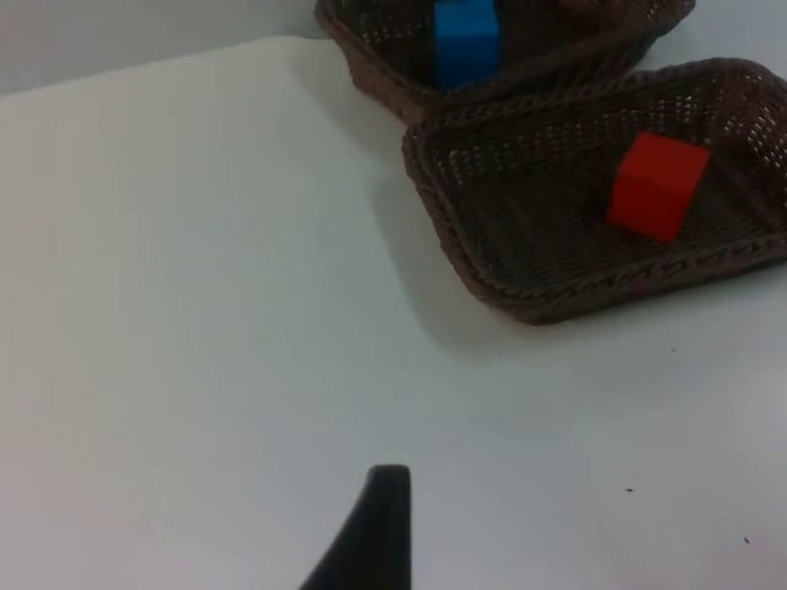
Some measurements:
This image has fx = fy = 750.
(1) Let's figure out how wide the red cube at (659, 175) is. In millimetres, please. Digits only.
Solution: 50
